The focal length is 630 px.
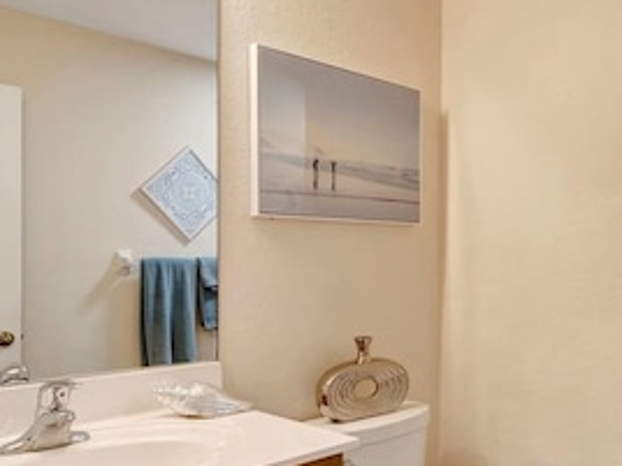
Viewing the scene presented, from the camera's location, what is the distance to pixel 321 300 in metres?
1.86

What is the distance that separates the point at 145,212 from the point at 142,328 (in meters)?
0.27

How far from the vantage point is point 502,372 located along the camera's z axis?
192 cm

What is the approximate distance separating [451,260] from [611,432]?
77 cm

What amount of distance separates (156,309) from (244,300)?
221 mm

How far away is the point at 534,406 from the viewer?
1811mm

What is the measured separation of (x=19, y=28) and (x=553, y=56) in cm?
133

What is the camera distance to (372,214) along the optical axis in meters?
1.93

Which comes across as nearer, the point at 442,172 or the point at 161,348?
the point at 161,348

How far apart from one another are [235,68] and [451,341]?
1096mm

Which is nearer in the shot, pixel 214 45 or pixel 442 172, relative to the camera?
pixel 214 45

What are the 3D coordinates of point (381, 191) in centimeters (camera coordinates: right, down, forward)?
(23, -13, 195)

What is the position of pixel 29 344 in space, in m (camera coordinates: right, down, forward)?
(-0.55, 0.23, 1.46)

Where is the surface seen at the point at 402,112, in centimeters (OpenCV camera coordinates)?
(30, -38, 201)

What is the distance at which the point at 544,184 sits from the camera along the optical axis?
180cm

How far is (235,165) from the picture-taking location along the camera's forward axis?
1.72 metres

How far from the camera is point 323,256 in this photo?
187 cm

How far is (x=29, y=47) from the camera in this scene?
1.50 meters

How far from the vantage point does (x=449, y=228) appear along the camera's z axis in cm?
213

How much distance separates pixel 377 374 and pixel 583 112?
97 cm

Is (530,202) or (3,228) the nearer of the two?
(3,228)

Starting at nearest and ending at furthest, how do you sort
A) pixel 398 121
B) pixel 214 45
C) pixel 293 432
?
pixel 293 432 < pixel 214 45 < pixel 398 121

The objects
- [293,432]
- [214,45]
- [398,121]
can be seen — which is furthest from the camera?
[398,121]
